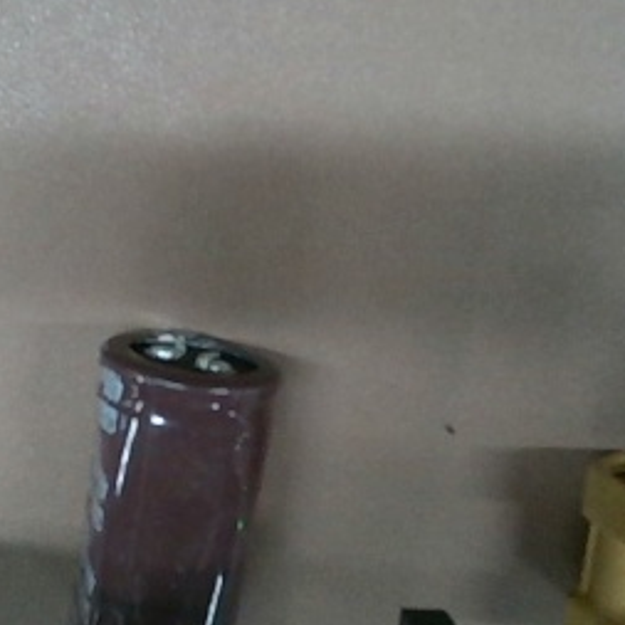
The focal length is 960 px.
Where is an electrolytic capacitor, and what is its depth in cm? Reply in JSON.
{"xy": [164, 532], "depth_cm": 15.3}
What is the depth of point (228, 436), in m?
0.150
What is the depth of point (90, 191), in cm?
16.8
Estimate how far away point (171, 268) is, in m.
0.170
